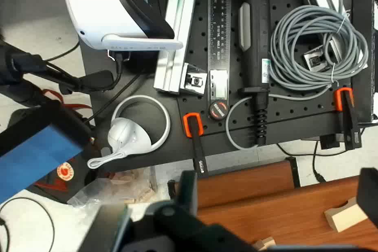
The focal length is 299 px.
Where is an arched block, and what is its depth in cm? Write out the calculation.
Position in the image: (345, 216)
Opposite edges: (341, 206), (350, 226)
Size in pixels = sqrt((350 - 341)**2 + (226 - 206)**2) = 22 px
Physical size ~ 3.7 cm
Depth = focal length * physical size / size in pixels = 299 * 3.7 / 22 = 50.3 cm
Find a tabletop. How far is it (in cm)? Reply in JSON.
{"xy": [301, 217], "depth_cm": 50.8}
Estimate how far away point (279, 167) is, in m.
1.23
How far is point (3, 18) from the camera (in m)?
1.16
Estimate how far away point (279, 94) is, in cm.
51.9
